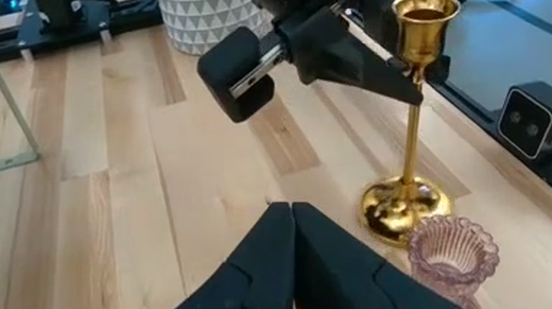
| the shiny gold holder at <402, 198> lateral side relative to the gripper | right |
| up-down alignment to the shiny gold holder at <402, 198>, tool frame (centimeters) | down: 9 |
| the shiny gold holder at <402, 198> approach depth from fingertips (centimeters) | 20 |
